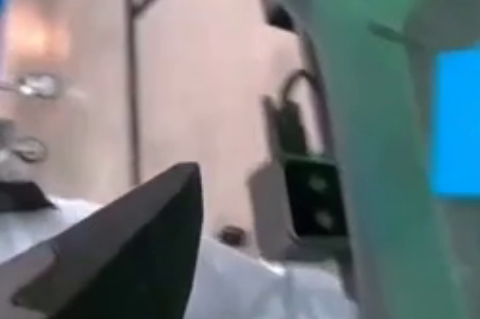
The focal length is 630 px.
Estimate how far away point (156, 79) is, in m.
1.90
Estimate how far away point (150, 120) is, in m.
1.87
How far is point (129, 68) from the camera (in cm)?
205.1
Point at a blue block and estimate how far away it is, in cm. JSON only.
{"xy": [473, 171], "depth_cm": 24.6}
